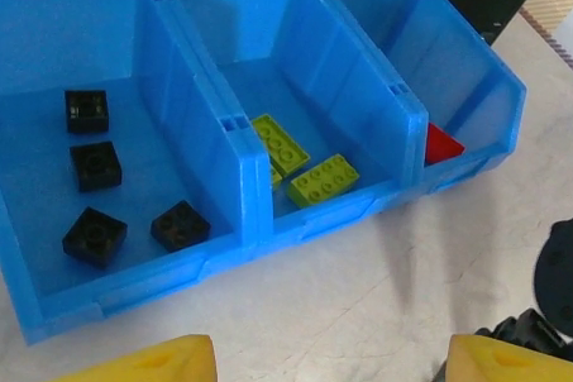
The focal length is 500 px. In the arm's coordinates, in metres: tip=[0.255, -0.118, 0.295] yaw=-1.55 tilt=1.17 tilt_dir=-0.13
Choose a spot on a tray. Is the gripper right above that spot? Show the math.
Tray: pixel (247, 237)
Where the gripper would land: below the image
Error right in the image ≈ 0.014 m
Error up in the image ≈ 0.156 m
Image right, in the arm's axes = (cos(yaw), sin(yaw)) = (cos(-1.55), sin(-1.55)) = (0.021, -1.000)
Image up, in the arm's axes = (-sin(yaw), cos(yaw)) = (1.000, 0.021)
Move = error right × image right + error up × image up = 0.014 × (0.021, -1.000) + 0.156 × (1.000, 0.021) = (0.156, -0.011) m
Goal = tip + move = (0.255, -0.118) + (0.156, -0.011) = (0.411, -0.129) m
Distance to move = √(0.156² + (-0.011)²) = 0.156 m
Lined up (within 0.02 m)? 0.156 ≥ 0.02, so no
